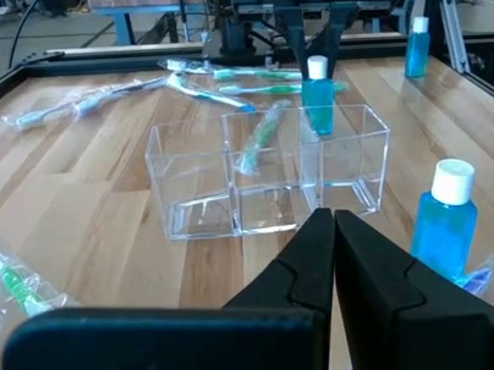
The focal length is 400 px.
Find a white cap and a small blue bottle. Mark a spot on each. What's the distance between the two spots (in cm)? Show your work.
White cap: pixel (454, 177), depth: about 24.1 cm
Small blue bottle: pixel (418, 44), depth: about 71.0 cm
Difference across the image: about 25.6 cm
Depth difference = 71.0 - 24.1 = 46.9 cm
Distance = sqrt(difference across the image^2 + depth difference^2) = sqrt(25.6^2 + 46.9^2) = 53.4 cm
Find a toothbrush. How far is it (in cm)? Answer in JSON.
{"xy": [234, 89], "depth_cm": 65.0}
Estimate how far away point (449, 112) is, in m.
0.605
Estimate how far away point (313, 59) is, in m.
0.454
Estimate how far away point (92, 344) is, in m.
0.035
